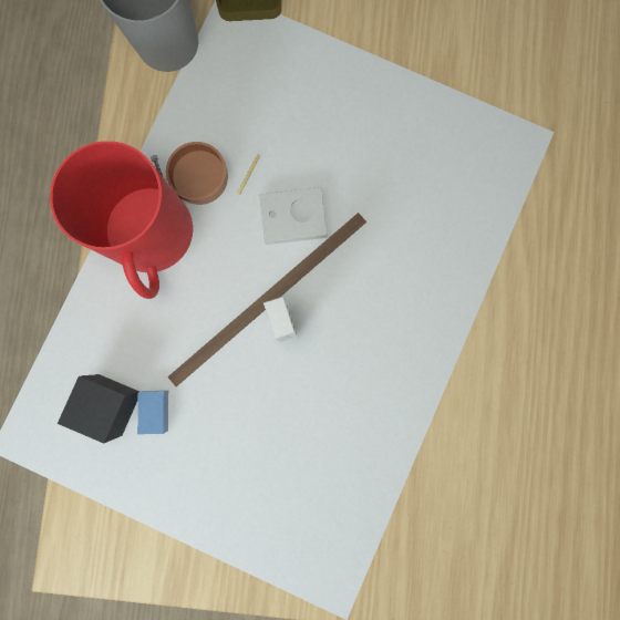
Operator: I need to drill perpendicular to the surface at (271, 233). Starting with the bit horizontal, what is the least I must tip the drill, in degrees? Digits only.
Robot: 90
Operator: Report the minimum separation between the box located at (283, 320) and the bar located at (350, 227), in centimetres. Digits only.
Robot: 0.5
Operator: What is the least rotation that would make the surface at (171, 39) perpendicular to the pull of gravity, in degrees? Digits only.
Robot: 86
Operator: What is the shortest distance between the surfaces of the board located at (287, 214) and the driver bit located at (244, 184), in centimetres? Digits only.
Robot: 2.0
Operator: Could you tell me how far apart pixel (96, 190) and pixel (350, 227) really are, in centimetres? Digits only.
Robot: 25.2
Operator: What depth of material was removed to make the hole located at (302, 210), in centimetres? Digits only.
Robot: 0.4
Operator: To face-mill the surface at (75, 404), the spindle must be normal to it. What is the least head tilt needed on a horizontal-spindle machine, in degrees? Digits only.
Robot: 90
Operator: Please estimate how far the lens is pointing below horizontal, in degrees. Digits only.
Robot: 85
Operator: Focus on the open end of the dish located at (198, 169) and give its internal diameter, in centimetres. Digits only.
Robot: 5.6
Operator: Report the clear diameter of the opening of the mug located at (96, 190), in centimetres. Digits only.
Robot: 8.8
